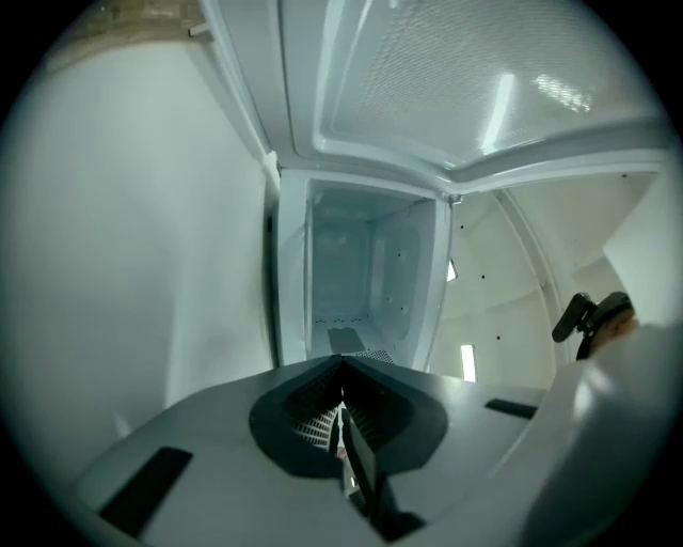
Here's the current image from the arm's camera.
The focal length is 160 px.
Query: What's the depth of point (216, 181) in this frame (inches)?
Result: 3 in.
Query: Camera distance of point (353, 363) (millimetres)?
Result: 92 mm.
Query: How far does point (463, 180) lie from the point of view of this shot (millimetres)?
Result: 133 mm.
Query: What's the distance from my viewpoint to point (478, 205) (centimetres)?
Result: 220 cm.
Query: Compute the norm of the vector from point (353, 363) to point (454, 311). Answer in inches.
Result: 142 in.
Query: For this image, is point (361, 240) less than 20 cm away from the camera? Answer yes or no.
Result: No.
